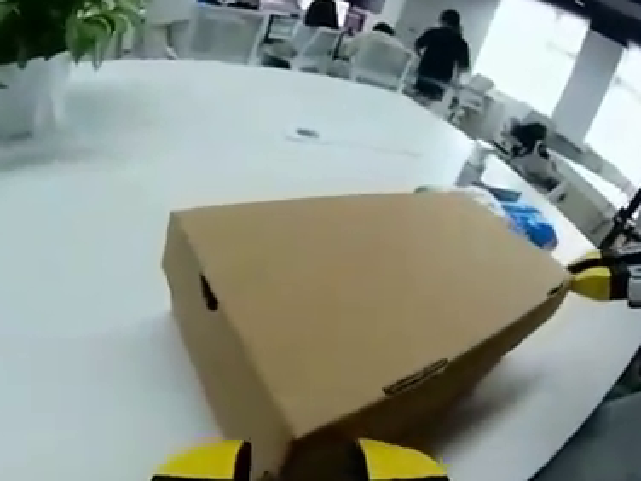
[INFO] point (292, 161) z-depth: 52.1 centimetres.
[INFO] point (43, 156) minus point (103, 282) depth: 12.1 centimetres.
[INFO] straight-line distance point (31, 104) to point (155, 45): 207.1 centimetres.
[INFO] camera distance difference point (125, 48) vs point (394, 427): 240.1 centimetres.
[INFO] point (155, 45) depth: 199.4 centimetres.
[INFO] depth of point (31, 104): 38.0 centimetres.
